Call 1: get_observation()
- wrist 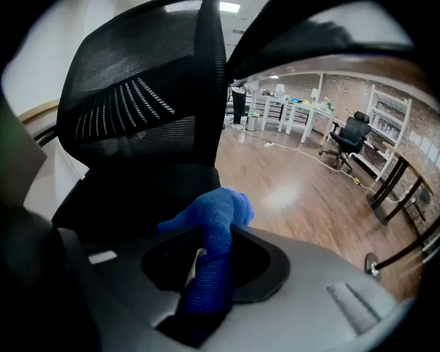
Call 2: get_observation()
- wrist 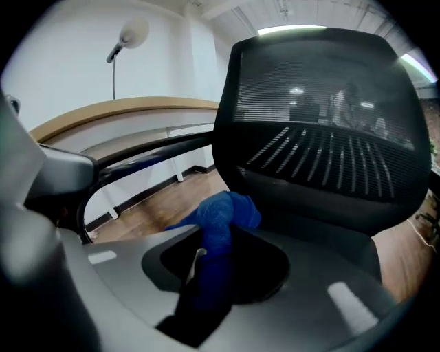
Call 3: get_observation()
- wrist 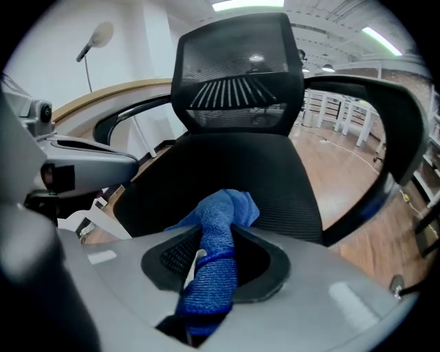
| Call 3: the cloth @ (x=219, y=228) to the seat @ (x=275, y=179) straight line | 0.18m |
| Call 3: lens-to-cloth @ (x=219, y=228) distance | 0.10m |
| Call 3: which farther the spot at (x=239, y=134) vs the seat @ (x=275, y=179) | the spot at (x=239, y=134) |
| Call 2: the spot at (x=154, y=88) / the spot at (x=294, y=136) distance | 1.51m |
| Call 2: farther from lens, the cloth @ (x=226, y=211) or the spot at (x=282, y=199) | the spot at (x=282, y=199) |
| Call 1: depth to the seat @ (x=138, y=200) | 0.19m |
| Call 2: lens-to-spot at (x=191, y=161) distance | 1.61m |
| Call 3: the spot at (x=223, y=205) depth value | 0.12m |
